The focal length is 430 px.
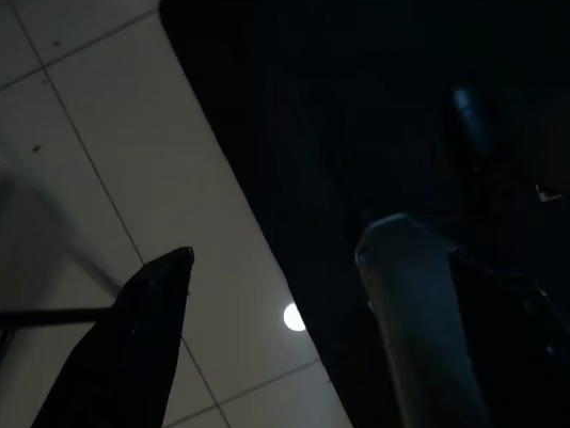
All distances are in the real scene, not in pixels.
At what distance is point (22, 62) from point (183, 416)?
0.592 m

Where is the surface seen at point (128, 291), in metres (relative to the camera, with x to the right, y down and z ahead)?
(-0.030, 0.015, 0.083)

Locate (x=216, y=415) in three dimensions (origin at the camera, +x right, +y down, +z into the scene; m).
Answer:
(-0.105, 0.309, 0.654)

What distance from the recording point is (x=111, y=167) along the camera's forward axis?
0.644m

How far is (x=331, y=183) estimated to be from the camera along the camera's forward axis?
0.616m

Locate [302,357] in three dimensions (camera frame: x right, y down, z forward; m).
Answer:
(0.027, 0.215, 0.643)

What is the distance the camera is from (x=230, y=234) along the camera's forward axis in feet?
2.077

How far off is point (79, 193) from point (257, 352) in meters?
0.360

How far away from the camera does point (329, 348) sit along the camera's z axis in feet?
2.131

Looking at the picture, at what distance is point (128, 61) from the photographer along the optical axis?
636 millimetres

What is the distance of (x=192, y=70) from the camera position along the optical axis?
0.640 m

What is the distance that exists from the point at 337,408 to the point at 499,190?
39.4cm

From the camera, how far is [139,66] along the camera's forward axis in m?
0.636

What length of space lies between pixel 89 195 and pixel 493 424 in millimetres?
657

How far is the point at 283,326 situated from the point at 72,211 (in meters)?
0.363

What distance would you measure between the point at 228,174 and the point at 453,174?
0.314 meters

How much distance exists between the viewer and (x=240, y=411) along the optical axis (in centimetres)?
65.2

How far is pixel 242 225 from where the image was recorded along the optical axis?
2.075 feet
